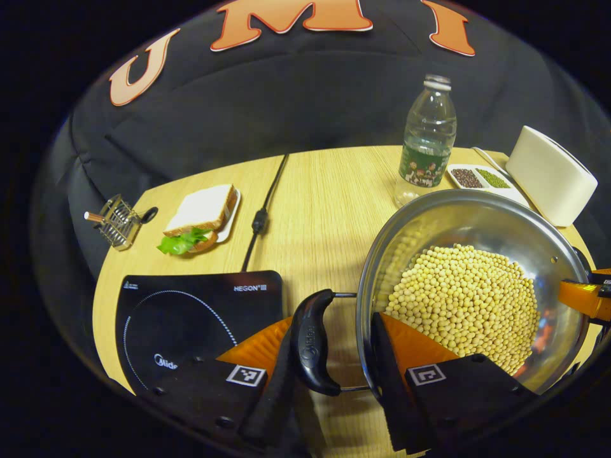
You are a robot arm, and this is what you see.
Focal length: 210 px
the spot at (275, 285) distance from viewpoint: 18.2 centimetres
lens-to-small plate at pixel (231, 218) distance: 30.5 centimetres
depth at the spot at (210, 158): 49.6 centimetres
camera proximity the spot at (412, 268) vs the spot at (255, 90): the spot at (412, 268)
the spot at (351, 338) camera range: 16.9 centimetres
